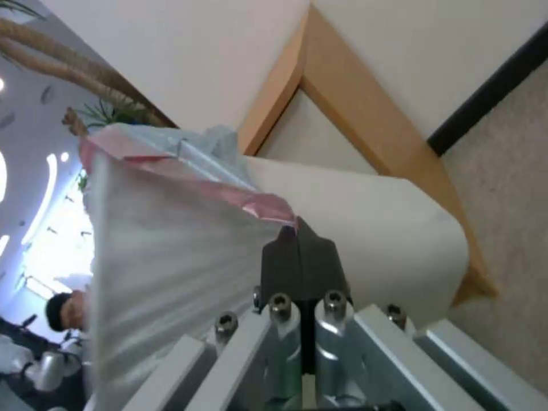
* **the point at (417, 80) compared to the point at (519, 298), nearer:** point at (519, 298)
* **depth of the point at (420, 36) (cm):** 61.3
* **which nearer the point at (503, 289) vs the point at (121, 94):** point at (503, 289)
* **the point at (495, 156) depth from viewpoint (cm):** 60.4
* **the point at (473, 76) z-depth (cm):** 64.1
